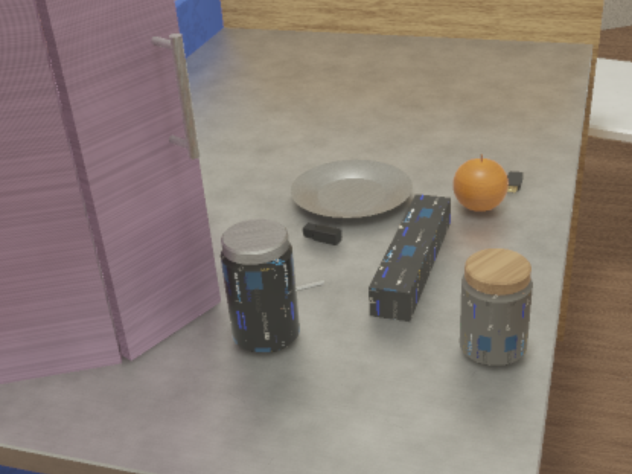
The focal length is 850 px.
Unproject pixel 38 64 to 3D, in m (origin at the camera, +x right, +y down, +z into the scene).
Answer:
(-0.226, -0.140, 0.711)

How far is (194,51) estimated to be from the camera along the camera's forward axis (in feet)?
5.528

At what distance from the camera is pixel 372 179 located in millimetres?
1175

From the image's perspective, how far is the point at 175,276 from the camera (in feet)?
2.910

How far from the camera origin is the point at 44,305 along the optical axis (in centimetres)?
82.5

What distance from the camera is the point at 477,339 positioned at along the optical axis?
0.817 metres

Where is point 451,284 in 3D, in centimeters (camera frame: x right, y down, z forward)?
(15.3, 5.4, 95.8)

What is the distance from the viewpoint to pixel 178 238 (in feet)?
2.867

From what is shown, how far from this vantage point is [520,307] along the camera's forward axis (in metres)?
0.794

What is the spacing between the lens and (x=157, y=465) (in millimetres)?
751

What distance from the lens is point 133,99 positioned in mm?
778

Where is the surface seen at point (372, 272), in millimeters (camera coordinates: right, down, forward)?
(66, 41, 989)
